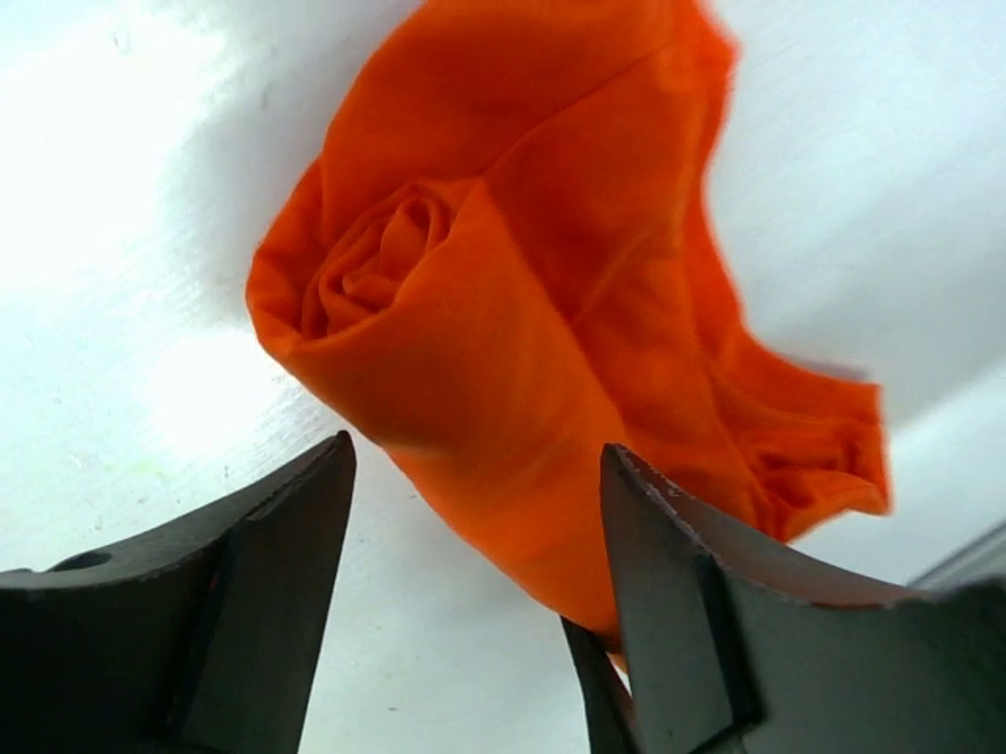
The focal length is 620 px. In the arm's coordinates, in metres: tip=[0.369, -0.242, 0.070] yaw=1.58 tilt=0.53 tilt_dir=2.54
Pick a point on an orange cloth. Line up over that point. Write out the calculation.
Orange cloth: pixel (491, 278)
Spot straight below the gripper: (470, 442)
Error right in the picture ≈ 0.006 m
Error up in the picture ≈ 0.040 m
Picture right, in the arm's axes = (cos(yaw), sin(yaw)) = (cos(1.58), sin(1.58)) = (-0.009, 1.000)
Picture up, in the arm's axes = (-sin(yaw), cos(yaw)) = (-1.000, -0.009)
Move = error right · picture right + error up · picture up = 0.006 · (-0.009, 1.000) + 0.040 · (-1.000, -0.009) = (-0.040, 0.006) m
New position = tip + move = (0.369, -0.242) + (-0.040, 0.006) = (0.329, -0.236) m
Distance to move = √((-0.040)² + 0.006²) = 0.040 m
Lined up before moving (within 0.02 m)? 0.040 ≥ 0.02, so no
